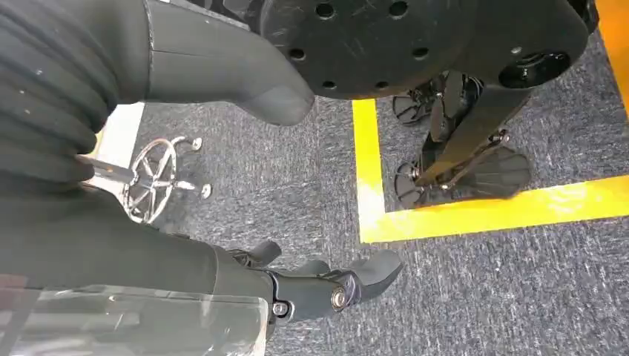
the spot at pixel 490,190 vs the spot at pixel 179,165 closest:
spot at pixel 490,190
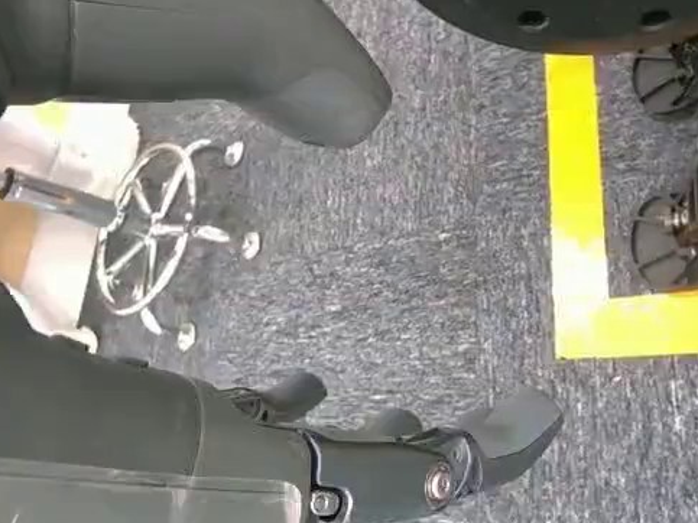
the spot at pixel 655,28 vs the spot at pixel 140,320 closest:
spot at pixel 655,28
